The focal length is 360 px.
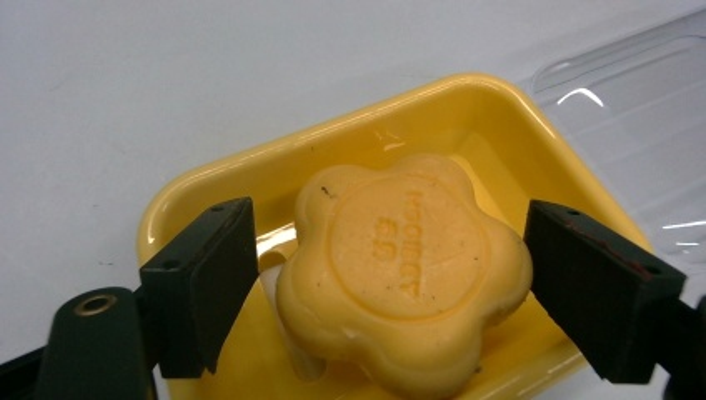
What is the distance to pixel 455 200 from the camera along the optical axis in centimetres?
9.2

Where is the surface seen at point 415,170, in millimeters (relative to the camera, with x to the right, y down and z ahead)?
(17, -8, 96)

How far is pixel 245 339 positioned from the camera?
0.113 metres

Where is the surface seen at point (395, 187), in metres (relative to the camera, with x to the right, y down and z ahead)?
(0.011, -0.003, 0.093)

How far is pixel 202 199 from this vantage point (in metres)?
0.107

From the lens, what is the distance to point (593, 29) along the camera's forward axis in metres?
0.187

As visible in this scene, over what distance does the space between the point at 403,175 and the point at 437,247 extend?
0.82 inches

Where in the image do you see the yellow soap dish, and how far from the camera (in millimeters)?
(207, 189), 106 millimeters

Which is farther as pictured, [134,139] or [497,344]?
[134,139]

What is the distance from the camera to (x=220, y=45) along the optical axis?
0.579ft

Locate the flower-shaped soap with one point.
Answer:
(400, 275)

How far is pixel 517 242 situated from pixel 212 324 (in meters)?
0.071

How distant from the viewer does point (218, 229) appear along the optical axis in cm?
7.6

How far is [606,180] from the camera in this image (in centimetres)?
14.8

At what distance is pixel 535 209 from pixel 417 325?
40 mm

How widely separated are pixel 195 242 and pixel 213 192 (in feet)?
0.131

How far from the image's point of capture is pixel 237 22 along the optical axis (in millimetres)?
183

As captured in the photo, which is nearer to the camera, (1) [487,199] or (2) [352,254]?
(2) [352,254]
